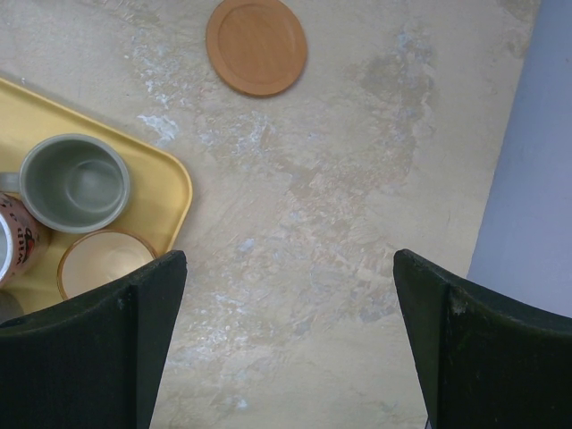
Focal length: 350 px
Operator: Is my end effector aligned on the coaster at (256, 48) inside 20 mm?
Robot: No
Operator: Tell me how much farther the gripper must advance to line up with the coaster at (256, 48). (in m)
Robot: 0.231 m forward.
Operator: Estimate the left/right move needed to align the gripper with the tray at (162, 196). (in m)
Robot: Should be 0.108 m left.
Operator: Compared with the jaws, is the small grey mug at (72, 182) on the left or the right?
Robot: For the small grey mug at (72, 182), it's left.
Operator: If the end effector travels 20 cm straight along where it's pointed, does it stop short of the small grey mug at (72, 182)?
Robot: No
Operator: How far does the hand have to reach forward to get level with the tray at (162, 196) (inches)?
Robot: Looks like 4.7 in.
